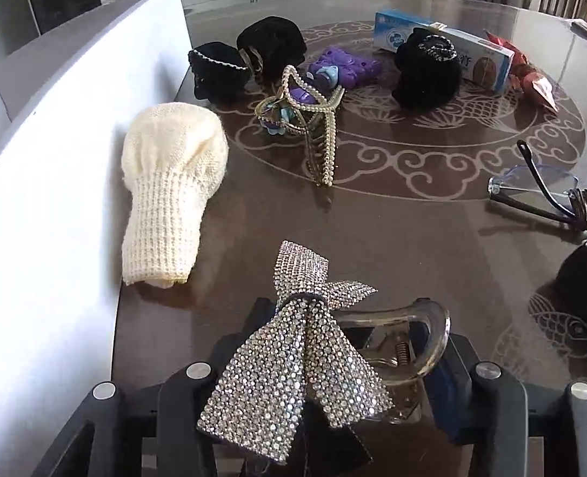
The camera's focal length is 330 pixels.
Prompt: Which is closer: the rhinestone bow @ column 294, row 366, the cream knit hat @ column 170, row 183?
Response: The rhinestone bow.

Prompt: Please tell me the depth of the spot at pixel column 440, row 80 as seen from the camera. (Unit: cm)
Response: 19.9 cm.

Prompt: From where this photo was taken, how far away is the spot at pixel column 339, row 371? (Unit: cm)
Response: 7.9 cm.

